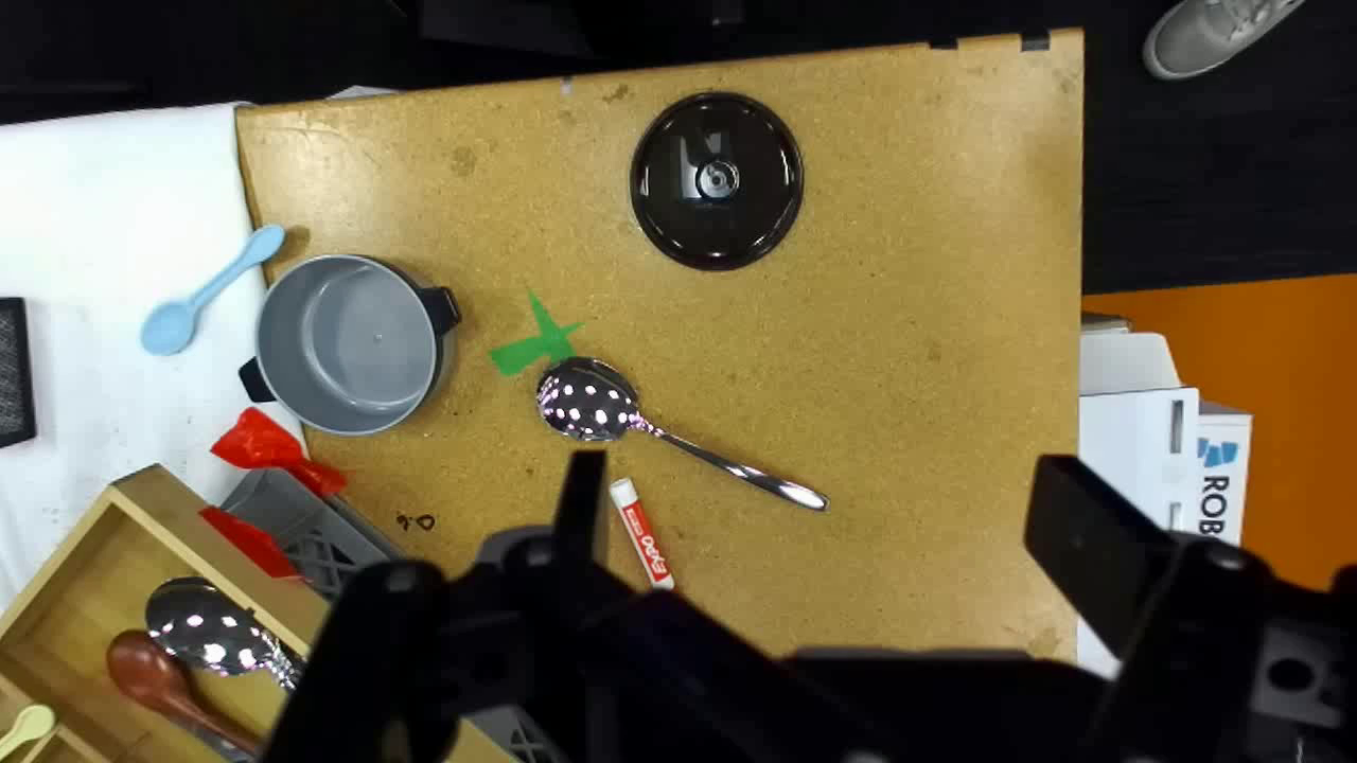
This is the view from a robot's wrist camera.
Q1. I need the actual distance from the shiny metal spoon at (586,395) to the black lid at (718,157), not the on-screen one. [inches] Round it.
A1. Straight line: 8 in.

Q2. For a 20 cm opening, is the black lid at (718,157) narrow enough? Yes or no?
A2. Yes.

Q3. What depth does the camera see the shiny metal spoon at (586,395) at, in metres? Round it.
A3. Approximately 0.57 m.

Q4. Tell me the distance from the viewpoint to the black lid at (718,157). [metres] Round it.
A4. Looks like 0.54 m.

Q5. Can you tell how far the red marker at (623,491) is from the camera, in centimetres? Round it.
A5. Looks like 59 cm.

